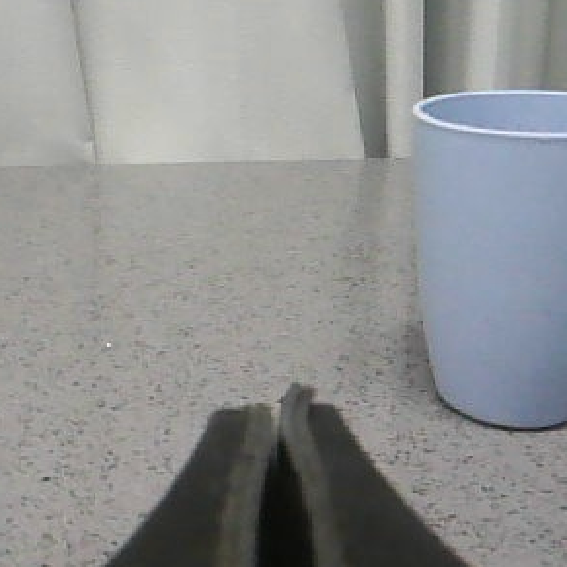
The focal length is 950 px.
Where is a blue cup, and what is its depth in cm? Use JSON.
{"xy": [532, 178], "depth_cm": 28.7}
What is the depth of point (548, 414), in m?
0.324
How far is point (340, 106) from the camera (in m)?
0.680
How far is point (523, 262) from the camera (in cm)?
29.8
